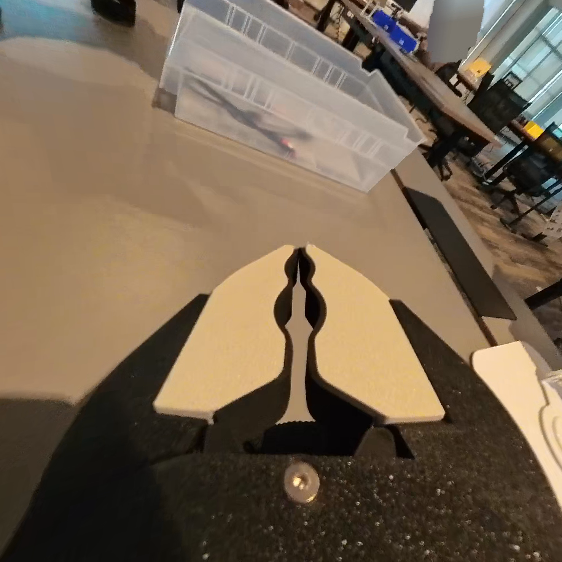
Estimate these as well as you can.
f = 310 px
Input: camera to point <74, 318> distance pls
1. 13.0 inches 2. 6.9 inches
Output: 2
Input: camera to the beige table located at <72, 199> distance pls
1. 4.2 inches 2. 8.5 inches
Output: 2
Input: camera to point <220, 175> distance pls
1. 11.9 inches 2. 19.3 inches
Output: 1
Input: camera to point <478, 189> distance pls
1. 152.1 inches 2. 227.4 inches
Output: 1
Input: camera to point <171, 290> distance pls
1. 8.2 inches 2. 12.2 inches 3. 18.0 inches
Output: 1
